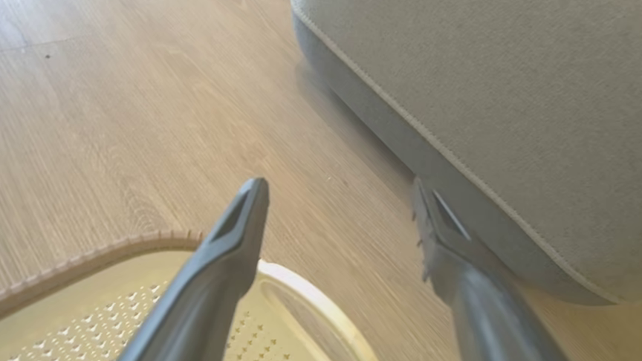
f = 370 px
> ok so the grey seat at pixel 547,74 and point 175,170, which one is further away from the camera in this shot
Point 175,170
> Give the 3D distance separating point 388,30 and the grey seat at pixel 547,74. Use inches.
About 6.6 inches
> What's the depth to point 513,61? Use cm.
About 30.6 centimeters
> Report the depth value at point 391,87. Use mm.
About 408 millimeters
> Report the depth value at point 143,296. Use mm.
About 242 millimeters
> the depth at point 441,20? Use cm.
About 33.5 centimeters
